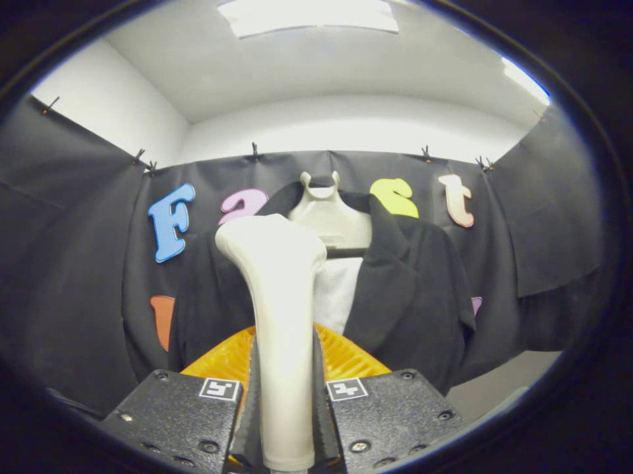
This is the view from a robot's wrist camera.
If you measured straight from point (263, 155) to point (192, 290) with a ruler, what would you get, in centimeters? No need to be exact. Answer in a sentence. I get 83 cm.
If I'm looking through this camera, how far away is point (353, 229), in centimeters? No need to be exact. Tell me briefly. 28 cm or so.
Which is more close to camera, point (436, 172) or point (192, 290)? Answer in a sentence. Pretty sure it's point (192, 290).
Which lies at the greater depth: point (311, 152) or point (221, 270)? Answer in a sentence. Point (311, 152) is the more distant one.
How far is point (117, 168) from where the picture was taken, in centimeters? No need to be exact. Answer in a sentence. I'd estimate 61 cm.
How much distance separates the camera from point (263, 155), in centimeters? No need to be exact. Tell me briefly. Looks like 88 cm.
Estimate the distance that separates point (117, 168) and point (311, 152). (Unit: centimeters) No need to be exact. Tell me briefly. Best guess: 91 cm.
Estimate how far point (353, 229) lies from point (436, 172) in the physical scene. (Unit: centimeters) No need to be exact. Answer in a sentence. I get 83 cm.
